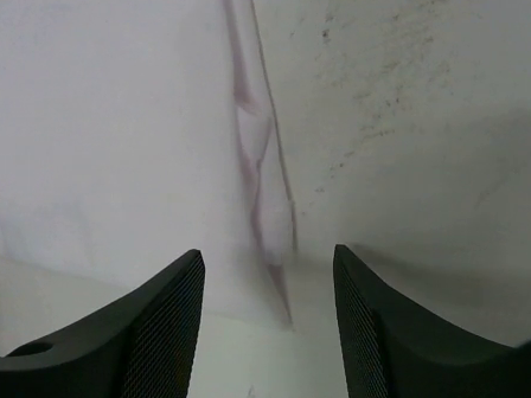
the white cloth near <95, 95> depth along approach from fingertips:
108 millimeters
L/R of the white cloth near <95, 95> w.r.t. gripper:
left
